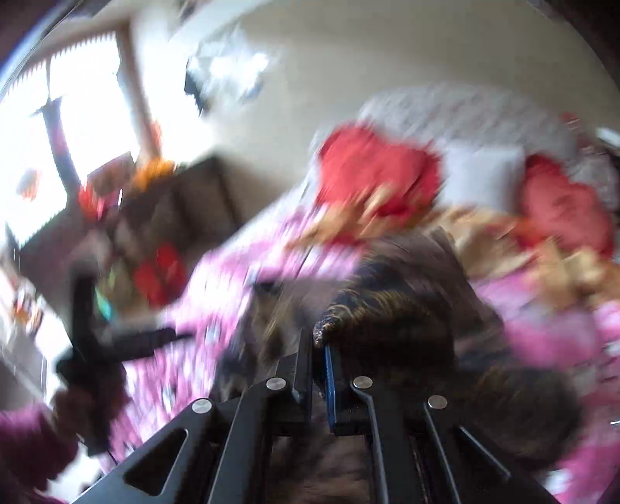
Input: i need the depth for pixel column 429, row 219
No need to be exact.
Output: approx. 0.35 m
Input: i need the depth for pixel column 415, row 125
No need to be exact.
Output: approx. 0.63 m
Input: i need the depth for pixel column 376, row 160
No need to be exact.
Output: approx. 0.64 m
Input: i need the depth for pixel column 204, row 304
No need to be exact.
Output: approx. 0.43 m
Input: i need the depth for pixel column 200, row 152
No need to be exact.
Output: approx. 1.57 m
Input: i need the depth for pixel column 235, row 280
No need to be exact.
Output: approx. 0.43 m
